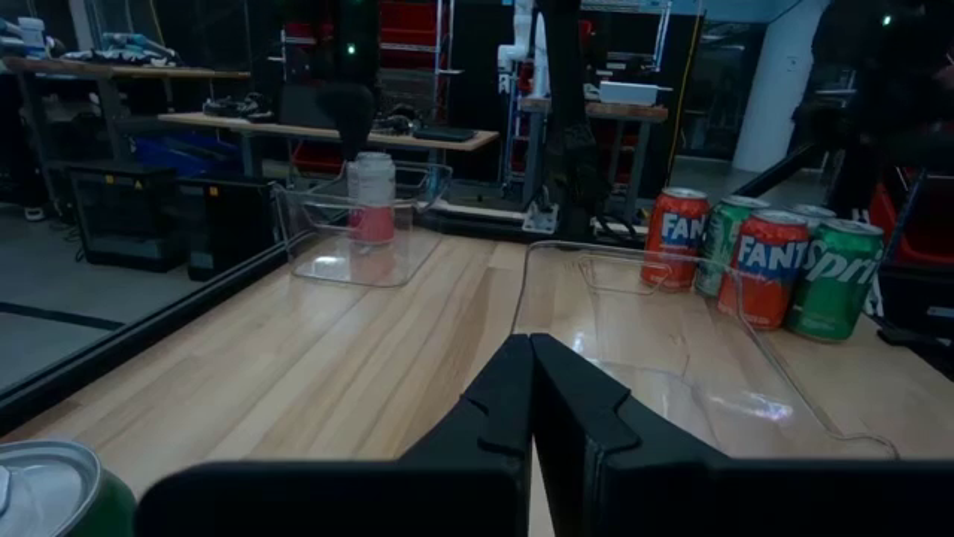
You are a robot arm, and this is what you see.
narrower than 4 inches, the red can at 677,224? Yes or no?
Answer: yes
What is the longest measurement of the green can at 839,267 (inches)? No need to be exact.
Answer: about 5 inches
Please, the length of the red can at 677,224 (inches)? No need to be exact.
Answer: about 5 inches
From where the camera stands, is the red can at 677,224 or the green can at 839,267 closer?
Answer: the green can
Tell me how far it is between the red can at 677,224 and the green can at 839,267. (Unit: inches) No need to be exact.
Answer: about 7 inches
